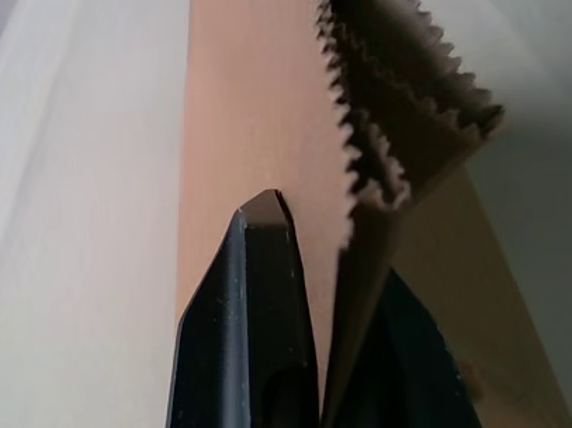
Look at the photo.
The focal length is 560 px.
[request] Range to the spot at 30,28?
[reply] Roughly 38.4 cm.
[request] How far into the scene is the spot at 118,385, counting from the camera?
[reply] The depth is 19.9 cm.
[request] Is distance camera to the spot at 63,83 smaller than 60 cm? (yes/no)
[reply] Yes.
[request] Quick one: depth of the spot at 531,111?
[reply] It's roughly 26.1 cm from the lens.
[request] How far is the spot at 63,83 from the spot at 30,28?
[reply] Roughly 9.3 cm in a straight line.
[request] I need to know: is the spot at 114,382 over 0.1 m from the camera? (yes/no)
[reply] Yes.
